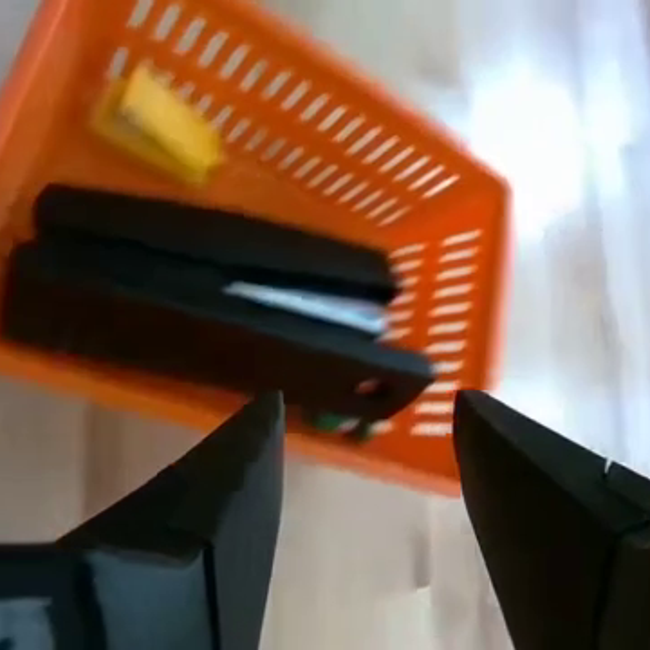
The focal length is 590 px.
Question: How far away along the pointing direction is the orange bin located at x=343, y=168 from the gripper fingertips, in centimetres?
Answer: 12.0 cm

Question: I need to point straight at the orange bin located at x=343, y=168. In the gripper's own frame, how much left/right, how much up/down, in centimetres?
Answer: left: 0.5 cm, up: 3.3 cm

